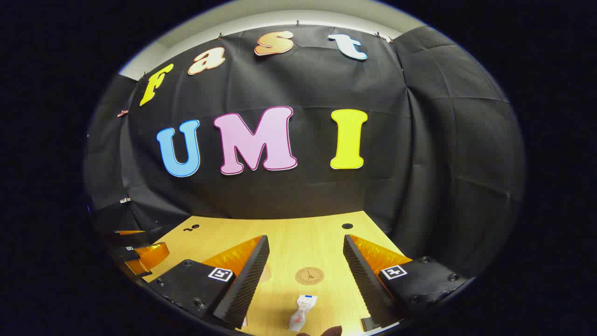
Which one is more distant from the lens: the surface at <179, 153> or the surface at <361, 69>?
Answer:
The surface at <179, 153>
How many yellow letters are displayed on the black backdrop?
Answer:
Two yellow letters.
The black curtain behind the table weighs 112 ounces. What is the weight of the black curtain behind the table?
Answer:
112 ounces.
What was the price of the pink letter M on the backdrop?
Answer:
The price of the pink letter M cannot be determined from the photo.
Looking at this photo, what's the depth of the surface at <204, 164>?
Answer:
25.9 in
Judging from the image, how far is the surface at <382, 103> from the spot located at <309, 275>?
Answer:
33.6 in
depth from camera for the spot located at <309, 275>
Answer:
13.5 in
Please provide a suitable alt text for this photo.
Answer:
A fisheye view shows a two-jawed gripper over a wooden table, with colourful letters on a black curtain behind it.
